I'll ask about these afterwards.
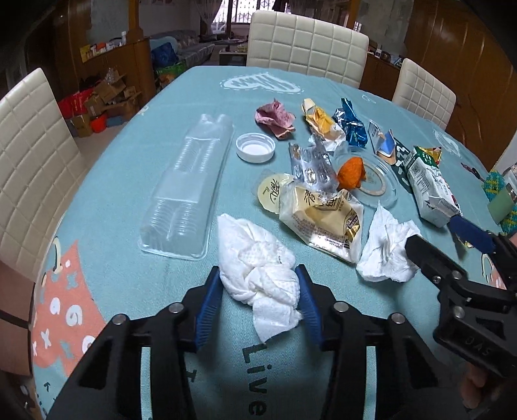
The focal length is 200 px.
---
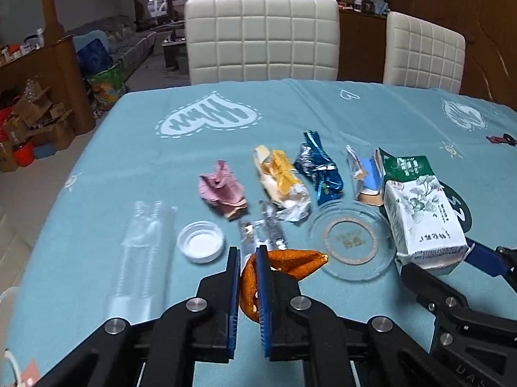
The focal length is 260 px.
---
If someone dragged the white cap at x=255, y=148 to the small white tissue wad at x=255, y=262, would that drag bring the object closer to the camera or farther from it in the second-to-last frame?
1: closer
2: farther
1

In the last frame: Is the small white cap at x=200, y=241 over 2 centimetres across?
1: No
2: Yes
2

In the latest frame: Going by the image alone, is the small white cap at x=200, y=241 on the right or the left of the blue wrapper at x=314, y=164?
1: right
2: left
2

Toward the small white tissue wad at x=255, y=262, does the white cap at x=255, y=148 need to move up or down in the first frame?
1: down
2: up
1

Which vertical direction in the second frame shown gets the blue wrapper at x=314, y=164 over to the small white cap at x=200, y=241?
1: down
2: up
1

